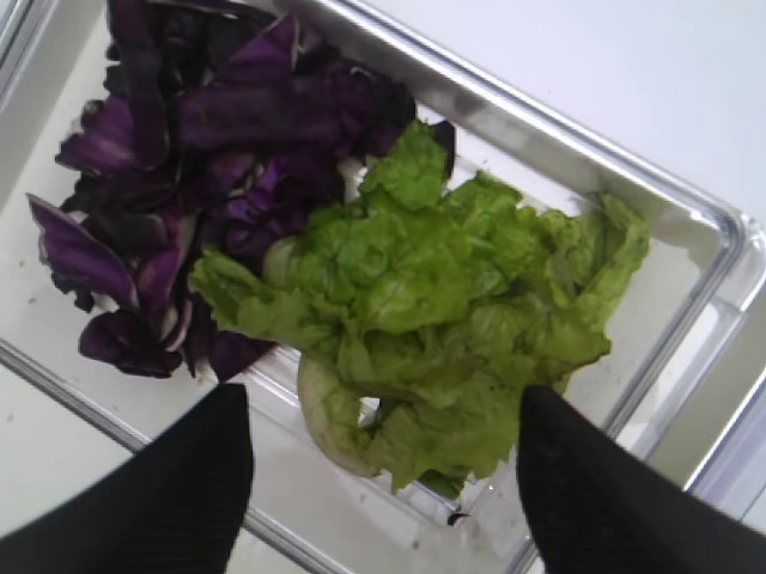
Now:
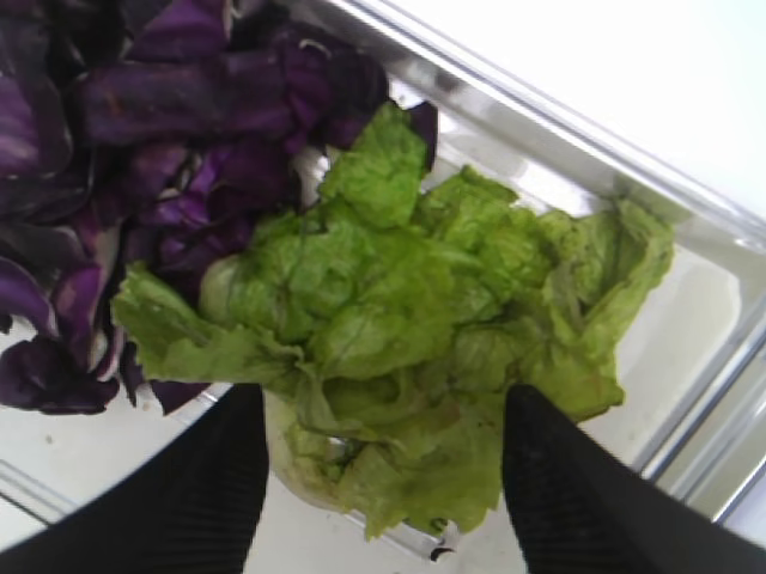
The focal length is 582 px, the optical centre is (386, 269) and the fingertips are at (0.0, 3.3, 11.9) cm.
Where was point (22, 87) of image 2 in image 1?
[130, 102]
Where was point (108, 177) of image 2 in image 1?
[187, 178]
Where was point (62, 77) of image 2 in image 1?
[166, 92]
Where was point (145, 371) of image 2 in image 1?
[219, 324]
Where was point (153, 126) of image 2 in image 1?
[232, 133]
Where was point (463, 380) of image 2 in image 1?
[478, 350]
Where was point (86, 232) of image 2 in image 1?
[171, 218]
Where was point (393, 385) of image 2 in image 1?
[420, 345]
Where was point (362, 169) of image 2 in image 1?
[395, 171]
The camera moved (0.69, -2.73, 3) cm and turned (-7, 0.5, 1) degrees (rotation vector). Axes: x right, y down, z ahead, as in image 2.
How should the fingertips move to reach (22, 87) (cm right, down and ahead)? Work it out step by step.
Same point in image 1: (130, 102)
Lens distortion: small
Without the rotation = (130, 102) rotated by (7, -0.5, -1) degrees = (109, 26)
Shift in x = 109 − 22 = 87 px
Pixels from centre = 109 − 386 = -277 px
Depth = (focal length × move right − pixels from centre × move ahead) / shift = (582 × 0.69 − (-277) × 3) / 87 = (401.58 − (-831)) / 87 = 1232.58 / 87 = 14.2 cm
Right of the camera ≈ -8.8 cm
Down from the camera ≈ -4.3 cm
From the fingertips = (right, down, depth) − fingertips = (-8.8, -4.3, 14.2) − (0.0, 3.3, 11.9) = (-8.8, -7.6, 2.3) cm
If I closed now, would that point be between the fingertips? no
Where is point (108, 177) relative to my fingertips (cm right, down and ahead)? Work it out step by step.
Same point in image 1: (187, 178)
Lens distortion: small
Without the rotation = (187, 178) rotated by (7, -0.5, -1) degrees = (174, 107)
Shift in y = 107 − 177 = -70 px
Pixels from centre = 107 − 269 = -162 px
Depth = (focal length × move down − pixels from centre × move ahead) / shift = (582 × (-2.73) − (-162) × 3) / (-70) = (-1588.86 − (-486)) / (-70) = -1102.86 / (-70) = 15.8 cm
Right of the camera = (x − centre x) × depth / focal length = (108 − 386) × 15.8 / 582 = -7.5 cm
Down from the camera = (y − centre y) × depth / focal length = (177 − 269) × 15.8 / 582 = -2.5 cm
From the fingertips = (right, down, depth) − fingertips = (-7.5, -2.5, 15.8) − (0.0, 3.3, 11.9) = (-7.5, -5.8, 3.9) cm
If I closed now, would that point be between the fingertips? no
